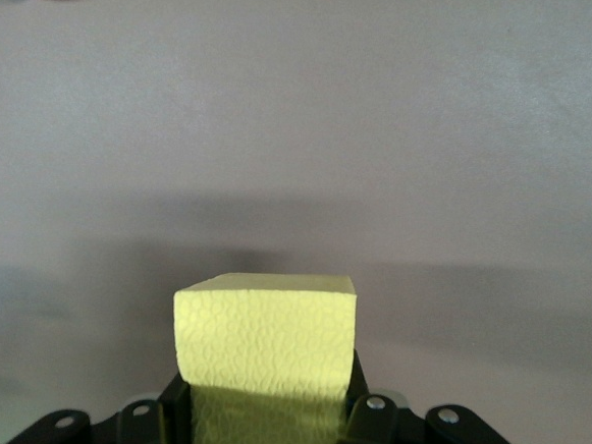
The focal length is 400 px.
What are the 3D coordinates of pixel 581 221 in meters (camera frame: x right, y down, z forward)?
(0.189, 0.000, 0.257)

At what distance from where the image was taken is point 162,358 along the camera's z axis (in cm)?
34.7

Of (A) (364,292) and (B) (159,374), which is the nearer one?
(A) (364,292)

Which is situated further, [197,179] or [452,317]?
[197,179]

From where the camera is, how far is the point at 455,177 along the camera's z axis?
269 mm

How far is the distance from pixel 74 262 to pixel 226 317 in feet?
0.95

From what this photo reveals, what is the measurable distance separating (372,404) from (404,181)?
0.19 meters

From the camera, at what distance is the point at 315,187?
0.29 meters

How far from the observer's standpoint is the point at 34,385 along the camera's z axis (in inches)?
15.28

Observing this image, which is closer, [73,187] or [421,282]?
[421,282]

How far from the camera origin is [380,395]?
0.380 ft

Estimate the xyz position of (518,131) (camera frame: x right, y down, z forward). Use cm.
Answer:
(14.6, -5.9, 25.6)

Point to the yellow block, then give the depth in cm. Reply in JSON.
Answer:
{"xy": [267, 343], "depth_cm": 12.0}

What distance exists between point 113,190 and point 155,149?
0.05m

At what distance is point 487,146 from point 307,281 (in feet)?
0.60

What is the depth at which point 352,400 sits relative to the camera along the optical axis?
0.391 feet

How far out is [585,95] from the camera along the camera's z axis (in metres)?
0.24

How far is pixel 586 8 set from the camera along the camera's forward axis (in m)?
0.24
